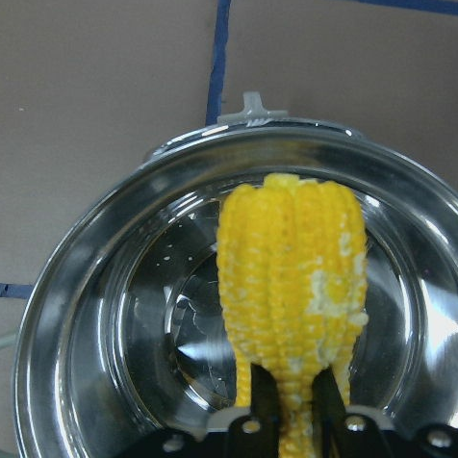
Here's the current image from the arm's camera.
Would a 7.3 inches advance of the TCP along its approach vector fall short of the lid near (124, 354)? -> no
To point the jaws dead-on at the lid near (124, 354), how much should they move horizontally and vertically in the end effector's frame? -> You'd move 9.1 centimetres to the left and 3.0 centimetres down.
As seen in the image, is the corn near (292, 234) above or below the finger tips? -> The corn near (292, 234) appears above the finger tips in the image.
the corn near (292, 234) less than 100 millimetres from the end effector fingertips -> yes
